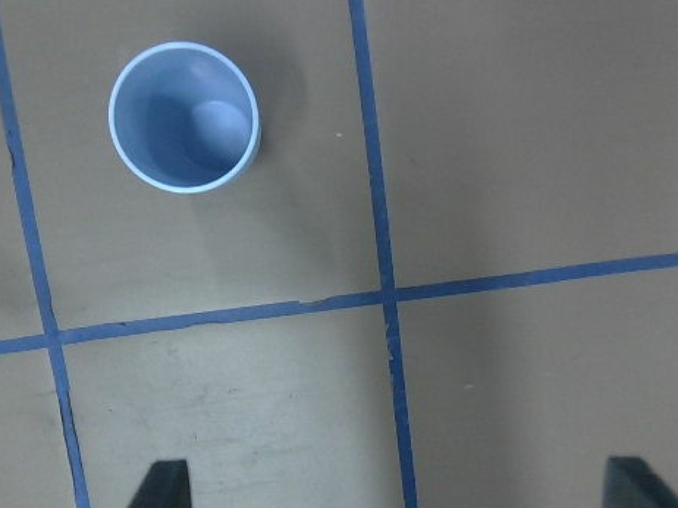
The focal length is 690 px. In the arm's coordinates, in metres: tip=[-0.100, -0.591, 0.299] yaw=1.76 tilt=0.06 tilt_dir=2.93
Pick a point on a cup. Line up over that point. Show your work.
Cup: at (182, 104)
Spot straight below the gripper: (363, 289)
Error right in the image: about -0.117 m
Error up in the image: about 0.125 m
Image right, in the arm's axes = (cos(yaw), sin(yaw)) = (cos(1.76), sin(1.76)) = (-0.188, 0.982)
Image up, in the arm's axes = (-sin(yaw), cos(yaw)) = (-0.982, -0.188)
Move = error right * image right + error up * image up = -0.117 * (-0.188, 0.982) + 0.125 * (-0.982, -0.188) = (-0.101, -0.138) m
Goal = tip + move = (-0.100, -0.591) + (-0.101, -0.138) = (-0.201, -0.729) m
Distance to move = sqrt((-0.101)^2 + (-0.138)^2) = 0.171 m
Lined up to begin with (within 0.02 m)? 0.171 >= 0.02, so no
